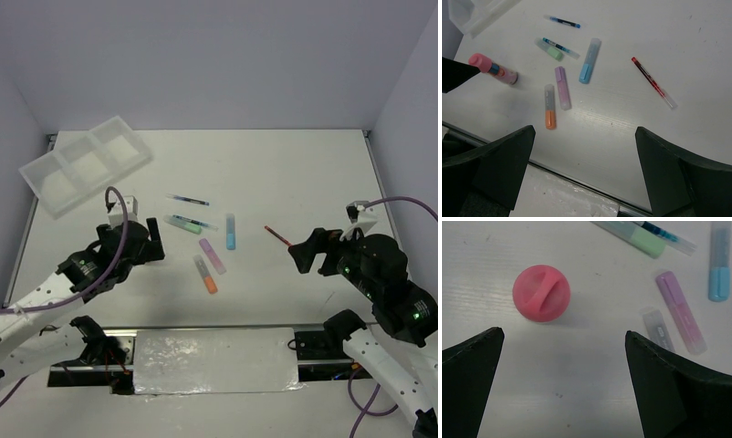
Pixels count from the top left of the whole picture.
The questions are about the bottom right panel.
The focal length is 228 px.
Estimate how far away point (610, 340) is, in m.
0.292
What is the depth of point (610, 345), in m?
0.292
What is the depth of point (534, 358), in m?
0.278
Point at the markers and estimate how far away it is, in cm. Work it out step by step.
Position in the image: (680, 312)
Edges: (662, 273), (699, 353)
Size in the image = √((699 - 662)² + (353 - 273)²) = 88 px
Physical size ≈ 12.3 cm
Distance from the camera = focal length × physical size / size in the image = 228 × 12.3 / 88 = 31.9 cm
